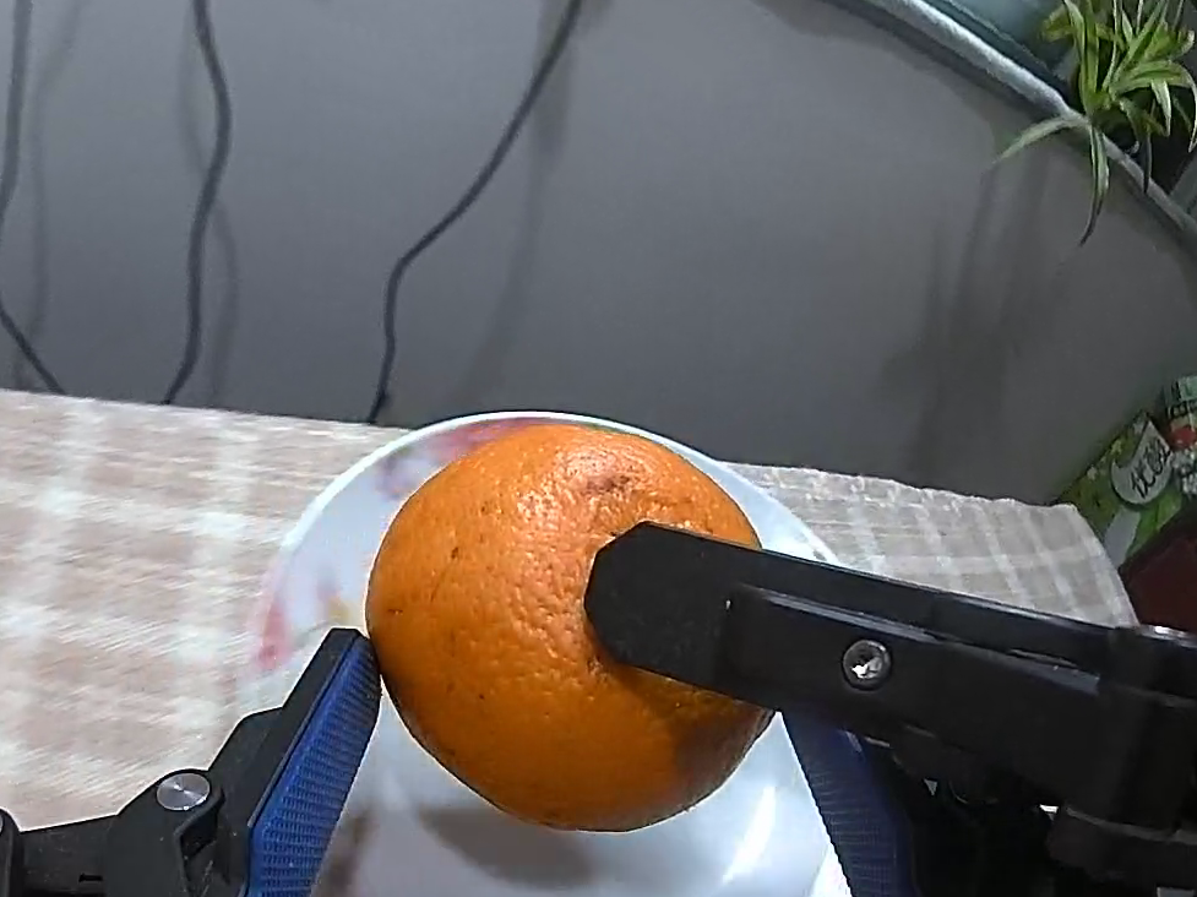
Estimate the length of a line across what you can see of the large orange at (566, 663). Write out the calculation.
True size ≈ 6.4 cm
Endpoints: (550, 424), (578, 828)
Size in the image = √((578 − 550)² + (828 − 424)²) = 405 px
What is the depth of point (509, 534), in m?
0.106
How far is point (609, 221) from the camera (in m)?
0.404
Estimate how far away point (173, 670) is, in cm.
15.9
